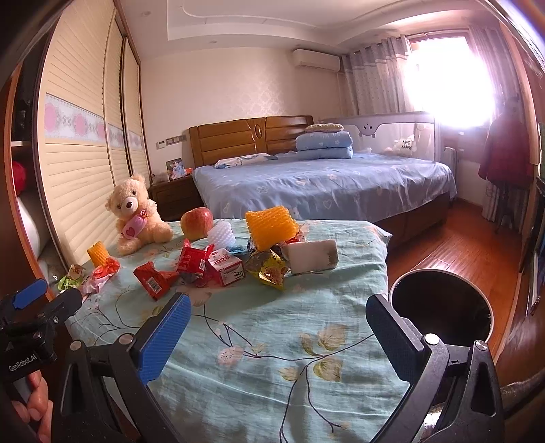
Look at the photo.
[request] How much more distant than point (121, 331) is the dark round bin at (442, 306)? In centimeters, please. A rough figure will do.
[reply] 6 centimetres
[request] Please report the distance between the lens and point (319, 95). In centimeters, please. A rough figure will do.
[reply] 276 centimetres
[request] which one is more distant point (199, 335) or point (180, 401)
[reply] point (199, 335)
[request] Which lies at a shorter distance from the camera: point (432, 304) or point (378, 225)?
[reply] point (432, 304)
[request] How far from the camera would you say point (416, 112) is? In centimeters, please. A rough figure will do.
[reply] 136 centimetres
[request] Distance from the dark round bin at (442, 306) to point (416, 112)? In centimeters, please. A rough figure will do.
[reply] 190 centimetres
